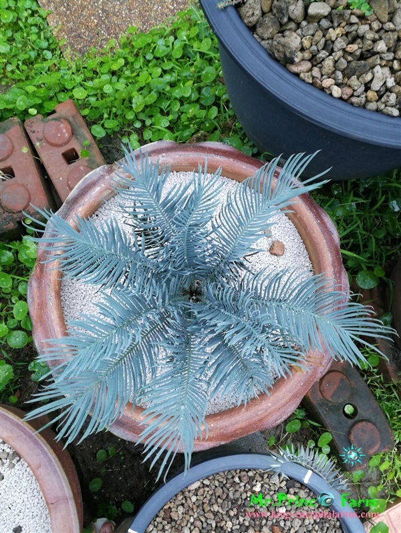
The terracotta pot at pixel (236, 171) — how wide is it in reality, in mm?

560 millimetres

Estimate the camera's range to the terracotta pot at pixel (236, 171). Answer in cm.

126.2 centimetres

